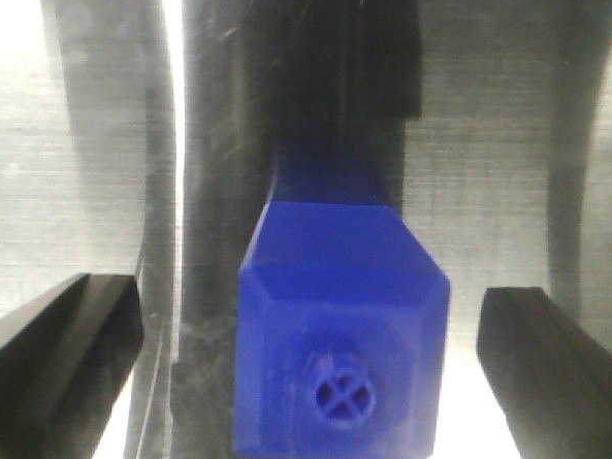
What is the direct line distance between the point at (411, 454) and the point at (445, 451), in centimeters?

10.2 cm

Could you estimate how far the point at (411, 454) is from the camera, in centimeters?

10.9 cm

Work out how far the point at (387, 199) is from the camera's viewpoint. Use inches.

6.9 in

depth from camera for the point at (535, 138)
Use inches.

6.7 in

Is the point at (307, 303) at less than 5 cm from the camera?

No

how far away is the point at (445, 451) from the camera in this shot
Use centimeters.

19.8 cm

